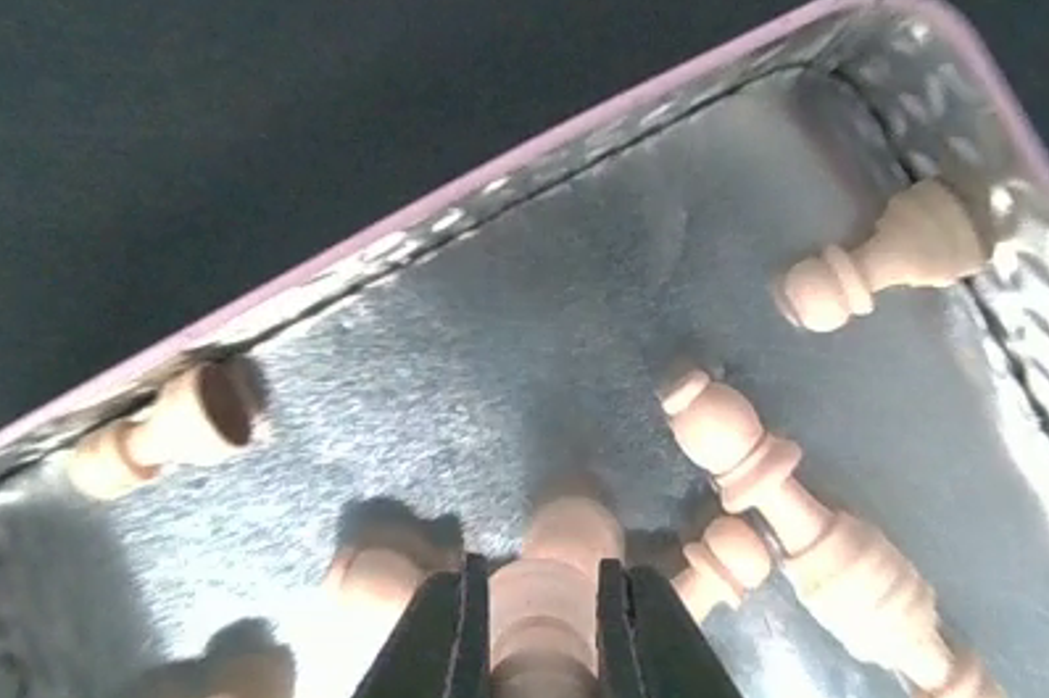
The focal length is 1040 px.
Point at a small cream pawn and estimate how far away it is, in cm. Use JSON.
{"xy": [196, 422], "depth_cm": 15.6}
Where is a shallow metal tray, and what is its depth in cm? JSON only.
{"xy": [473, 354], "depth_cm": 17.0}
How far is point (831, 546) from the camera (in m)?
0.151
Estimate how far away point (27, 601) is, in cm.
17.4
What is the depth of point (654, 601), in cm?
8.2
